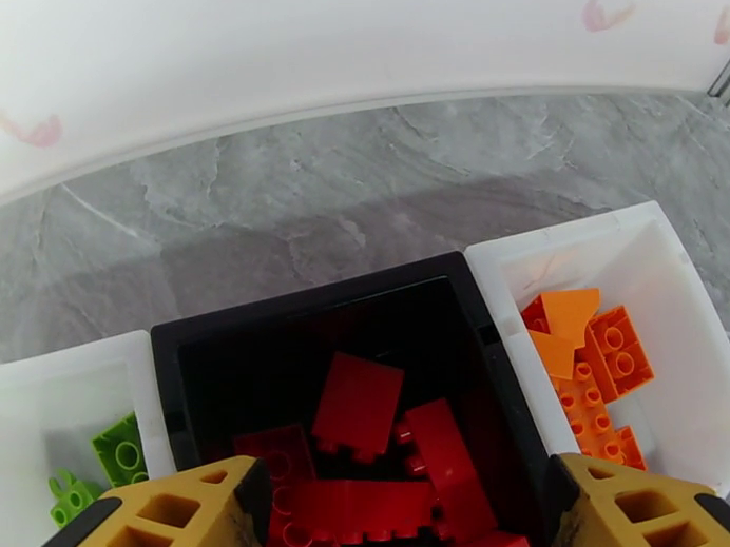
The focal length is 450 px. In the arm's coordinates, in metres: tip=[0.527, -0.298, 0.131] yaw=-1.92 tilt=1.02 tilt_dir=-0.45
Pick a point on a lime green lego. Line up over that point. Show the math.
Lime green lego: pixel (118, 449)
Spot straight below the gripper: (379, 485)
Gap right in the picture ≈ -0.119 m
Gap up in the picture ≈ 0.000 m
Picture right, in the arm's axes = (cos(yaw), sin(yaw)) = (cos(-1.92), sin(-1.92)) = (-0.342, -0.940)
Picture up, in the arm's axes = (-sin(yaw), cos(yaw)) = (0.940, -0.342)
Move = gap right * picture right + gap up * picture up = -0.119 * (-0.342, -0.940) + 0.000 * (0.940, -0.342) = (0.041, 0.112) m
Target = tip + move = (0.527, -0.298) + (0.041, 0.112) = (0.568, -0.186) m
Length of the move = sqrt(0.041^2 + 0.112^2) = 0.119 m
Lined up to begin with (within 0.02 m)? 0.119 >= 0.02, so no
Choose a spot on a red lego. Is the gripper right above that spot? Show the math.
Red lego: pixel (359, 402)
Spot straight below the gripper: (379, 485)
Gap right in the picture ≈ -0.009 m
Gap up in the picture ≈ 0.036 m
Picture right, in the arm's axes = (cos(yaw), sin(yaw)) = (cos(-1.92), sin(-1.92)) = (-0.342, -0.940)
Picture up, in the arm's axes = (-sin(yaw), cos(yaw)) = (0.940, -0.342)
Move = gap right * picture right + gap up * picture up = -0.009 * (-0.342, -0.940) + 0.036 * (0.940, -0.342) = (0.037, -0.004) m
Target = tip + move = (0.527, -0.298) + (0.037, -0.004) = (0.564, -0.302) m
Length of the move = sqrt(0.037^2 + (-0.004)^2) = 0.037 m
Lined up (within 0.02 m)? 0.037 >= 0.02, so no
